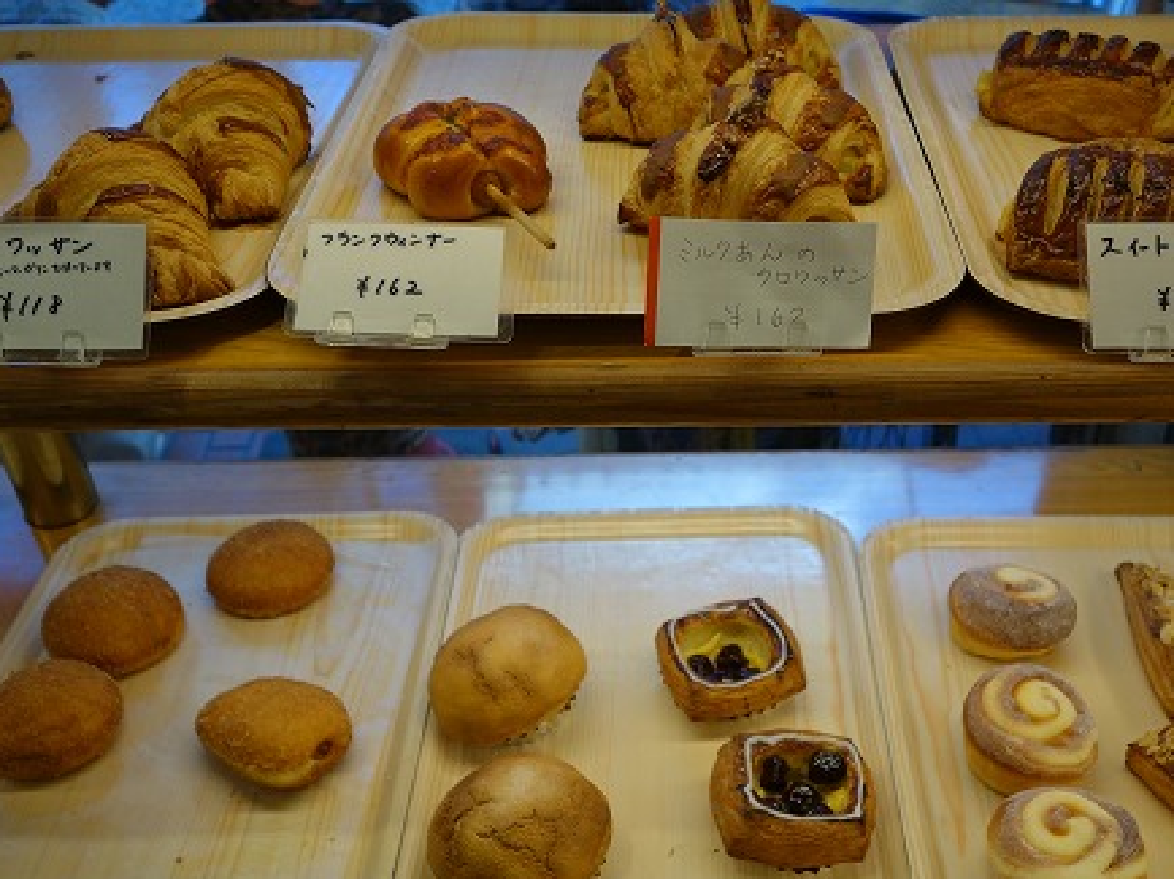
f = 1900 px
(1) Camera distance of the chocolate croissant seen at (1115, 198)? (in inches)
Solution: 35.1 inches
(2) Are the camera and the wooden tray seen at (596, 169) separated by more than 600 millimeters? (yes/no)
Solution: yes
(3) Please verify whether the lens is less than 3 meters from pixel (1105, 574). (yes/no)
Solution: yes
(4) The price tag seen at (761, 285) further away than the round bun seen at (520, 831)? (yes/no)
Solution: no
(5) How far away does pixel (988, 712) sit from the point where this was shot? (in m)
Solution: 0.977 meters
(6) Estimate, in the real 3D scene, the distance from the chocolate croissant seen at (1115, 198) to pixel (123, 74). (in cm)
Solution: 57.0 centimeters
